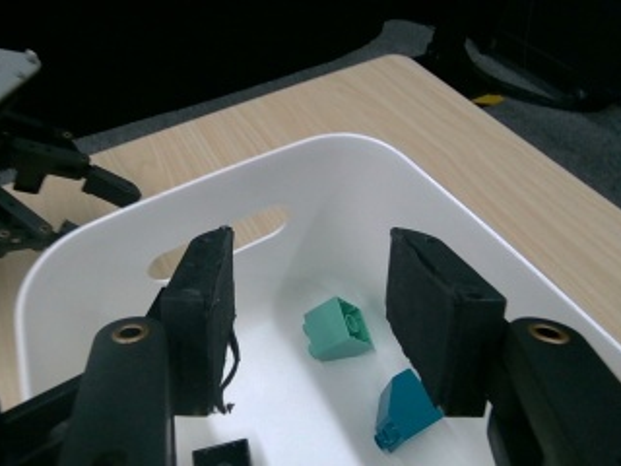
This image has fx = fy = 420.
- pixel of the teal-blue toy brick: (406, 408)
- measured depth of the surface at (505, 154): 0.435 meters
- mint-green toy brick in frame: True
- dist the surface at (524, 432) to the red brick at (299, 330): No red brick visible
